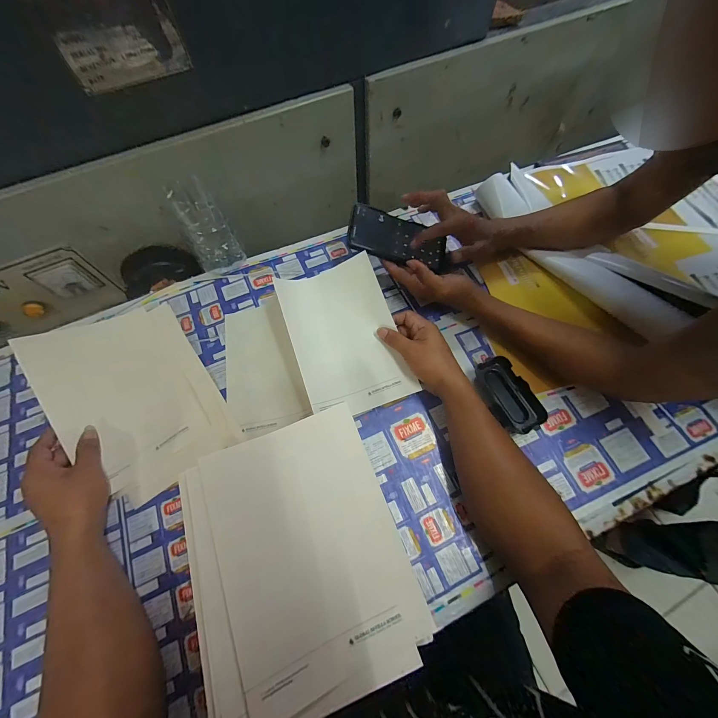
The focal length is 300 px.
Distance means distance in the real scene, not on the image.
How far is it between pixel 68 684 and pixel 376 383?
41.1 centimetres

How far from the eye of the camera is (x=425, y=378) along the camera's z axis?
401mm

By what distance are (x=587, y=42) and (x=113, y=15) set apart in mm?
818

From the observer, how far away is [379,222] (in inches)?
19.11

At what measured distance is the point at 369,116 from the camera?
0.531 m

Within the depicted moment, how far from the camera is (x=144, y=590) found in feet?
1.165

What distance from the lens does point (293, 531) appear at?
0.966 ft

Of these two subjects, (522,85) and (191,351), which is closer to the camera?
(191,351)

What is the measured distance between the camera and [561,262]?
1.753ft

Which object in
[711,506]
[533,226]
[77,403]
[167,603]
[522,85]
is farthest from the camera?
[711,506]

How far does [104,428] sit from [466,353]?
52.3cm

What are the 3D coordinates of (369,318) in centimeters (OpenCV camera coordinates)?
(1.4, -5.9, 43.9)

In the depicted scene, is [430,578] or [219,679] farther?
[430,578]

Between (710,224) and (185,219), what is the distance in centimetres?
88.9

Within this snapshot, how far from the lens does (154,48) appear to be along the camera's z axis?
0.360 metres

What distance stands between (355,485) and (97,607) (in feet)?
0.917

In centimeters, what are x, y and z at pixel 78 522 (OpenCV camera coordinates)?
(-30.3, 17.7, 32.8)

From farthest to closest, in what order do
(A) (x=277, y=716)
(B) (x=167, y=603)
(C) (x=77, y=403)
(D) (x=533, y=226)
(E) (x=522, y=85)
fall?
(E) (x=522, y=85) > (D) (x=533, y=226) > (C) (x=77, y=403) > (B) (x=167, y=603) > (A) (x=277, y=716)

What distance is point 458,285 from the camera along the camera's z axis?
1.417ft

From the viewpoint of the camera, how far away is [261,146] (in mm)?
487

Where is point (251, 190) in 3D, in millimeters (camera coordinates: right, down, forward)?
(-188, -294, 531)

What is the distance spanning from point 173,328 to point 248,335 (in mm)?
115

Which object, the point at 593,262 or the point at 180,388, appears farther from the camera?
the point at 593,262
